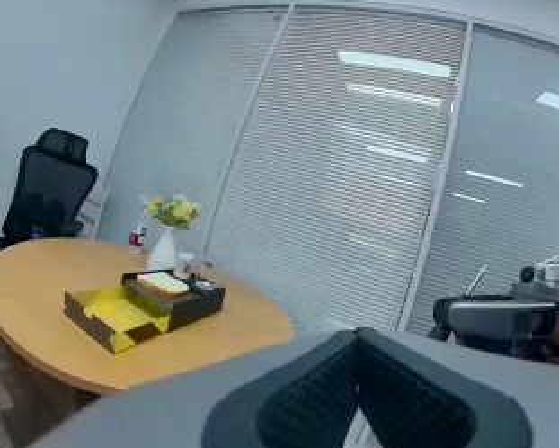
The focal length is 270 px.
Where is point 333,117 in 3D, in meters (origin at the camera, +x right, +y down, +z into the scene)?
(0.260, -0.539, 1.289)

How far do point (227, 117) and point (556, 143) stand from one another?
179.0 centimetres

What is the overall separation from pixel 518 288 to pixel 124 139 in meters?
2.397

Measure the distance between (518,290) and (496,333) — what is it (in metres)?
0.092

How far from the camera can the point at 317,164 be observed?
1.313 meters

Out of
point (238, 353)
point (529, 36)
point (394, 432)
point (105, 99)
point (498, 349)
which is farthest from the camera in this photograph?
point (105, 99)

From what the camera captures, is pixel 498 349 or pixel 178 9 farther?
pixel 178 9

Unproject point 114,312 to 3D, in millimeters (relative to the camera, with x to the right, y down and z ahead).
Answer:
(-440, 235, 693)

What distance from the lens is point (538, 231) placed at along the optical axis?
2.796 feet

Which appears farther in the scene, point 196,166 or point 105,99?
point 105,99

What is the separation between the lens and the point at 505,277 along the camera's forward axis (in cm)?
91.3

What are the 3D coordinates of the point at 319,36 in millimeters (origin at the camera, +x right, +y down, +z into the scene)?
(187, -1092, 1360)

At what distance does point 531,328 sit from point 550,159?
1.263m

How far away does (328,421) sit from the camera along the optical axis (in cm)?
8.4

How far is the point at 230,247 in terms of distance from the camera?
4.911ft

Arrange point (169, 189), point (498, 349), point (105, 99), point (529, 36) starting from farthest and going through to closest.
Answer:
point (105, 99) > point (169, 189) > point (529, 36) > point (498, 349)

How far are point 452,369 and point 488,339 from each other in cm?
17.6

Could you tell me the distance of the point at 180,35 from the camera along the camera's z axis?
1875mm

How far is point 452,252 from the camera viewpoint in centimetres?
102.4

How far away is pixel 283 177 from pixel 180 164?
0.732 meters

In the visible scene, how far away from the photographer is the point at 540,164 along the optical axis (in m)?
0.849

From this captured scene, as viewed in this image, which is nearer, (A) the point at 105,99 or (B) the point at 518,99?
(B) the point at 518,99

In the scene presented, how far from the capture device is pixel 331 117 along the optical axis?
1.294m
